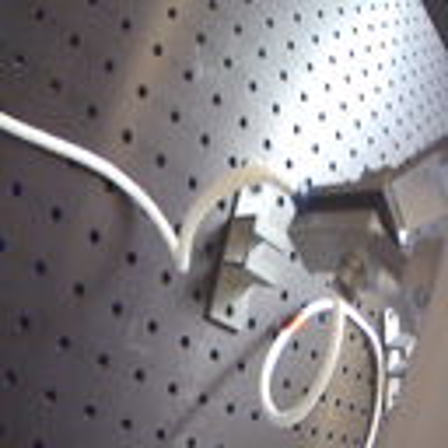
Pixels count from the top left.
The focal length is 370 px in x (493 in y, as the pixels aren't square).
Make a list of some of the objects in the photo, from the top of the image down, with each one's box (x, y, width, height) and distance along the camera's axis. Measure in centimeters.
1. silver metal bracket: [210, 186, 84, 146]; 26.1 cm
2. silver metal bracket: [385, 308, 31, 105]; 36.6 cm

